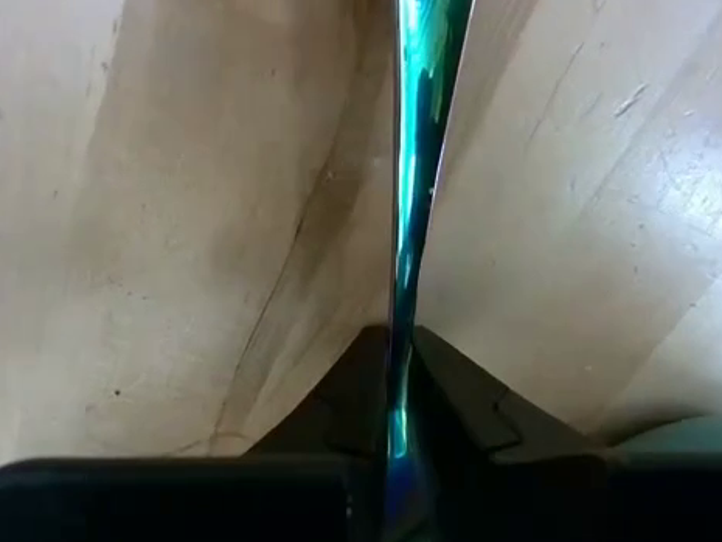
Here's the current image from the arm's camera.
**From this vantage point, how far off is the thin teal-green utensil at x=406, y=357? Give it in centimetres. Just the number.**
10.1

**From this vantage point, how far off is the spot at pixel x=642, y=174? Give it in centimetres. Just the number.**
10.5

**From this vantage point, how far off is the spot at pixel x=534, y=101? Give it in centimetres. Just the number.**
9.3

**From this vantage point, how far off is the spot at pixel x=247, y=201? Give it in centimetres. Just the number.**
9.3

**From this vantage point, how far off is the spot at pixel x=427, y=75? Give it in centimetres. Just the number.**
8.3

**From this vantage point, how far off is the spot at pixel x=496, y=317? Give it in centimetres. Just the number.**
11.7

**Which has the larger depth value, the spot at pixel x=328, y=41 or the spot at pixel x=651, y=351?**
spot at pixel x=651, y=351

**What distance is there between the spot at pixel x=427, y=75 and the thin teal-green utensil at x=406, y=357? Give it in centimetres. Just the number.**
5.3

